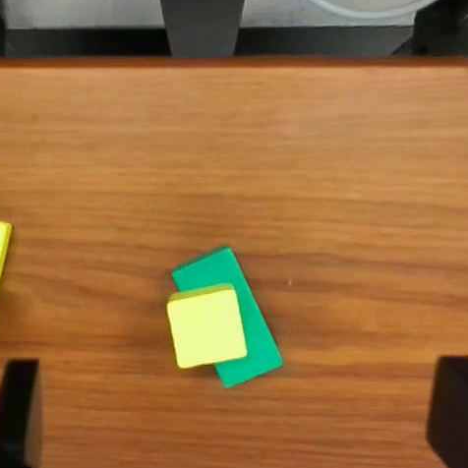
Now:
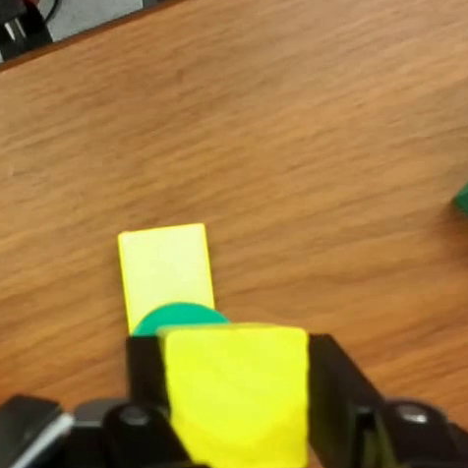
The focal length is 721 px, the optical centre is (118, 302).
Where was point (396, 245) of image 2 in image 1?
[129, 283]
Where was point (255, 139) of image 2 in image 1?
[66, 179]
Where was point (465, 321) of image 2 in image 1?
[152, 346]
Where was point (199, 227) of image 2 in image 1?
[5, 225]
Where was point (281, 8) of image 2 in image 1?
[114, 98]
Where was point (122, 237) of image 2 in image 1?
out of view
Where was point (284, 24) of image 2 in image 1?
[112, 110]
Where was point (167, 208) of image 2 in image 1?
out of view
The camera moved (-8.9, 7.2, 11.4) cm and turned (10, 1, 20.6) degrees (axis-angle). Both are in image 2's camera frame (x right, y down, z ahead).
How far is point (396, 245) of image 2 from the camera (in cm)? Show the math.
In image 1: (129, 283)
Lens distortion: small
Corrected for the turn = (129, 283) rotated by (-10, -1, -20.6) degrees = (132, 406)
Shift in x = 132 − 396 = -264 px
Pixels from centre = 132 − 118 = 14 px
Depth = (focal length × move right − pixels from centre × move ahead) ÷ shift = (721 × (-8.9) − 14 × 11.4) ÷ (-264) = (-6416.9 − 159.6) ÷ (-264) = -6576.5 ÷ (-264) = 24.9 cm
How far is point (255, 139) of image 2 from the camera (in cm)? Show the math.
In image 1: (66, 179)
Lens distortion: small
Corrected for the turn = (66, 179) rotated by (-10, -1, -20.6) degrees = (37, 331)
Shift in x = 37 − 255 = -218 px
Pixels from centre = 37 − 118 = -81 px
Depth = (focal length × move right − pixels from centre × move ahead) ÷ shift = (721 × (-8.9) − (-81) × 11.4) ÷ (-218) = (-6416.9 − (-923.4)) ÷ (-218) = -5493.5 ÷ (-218) = 25.2 cm
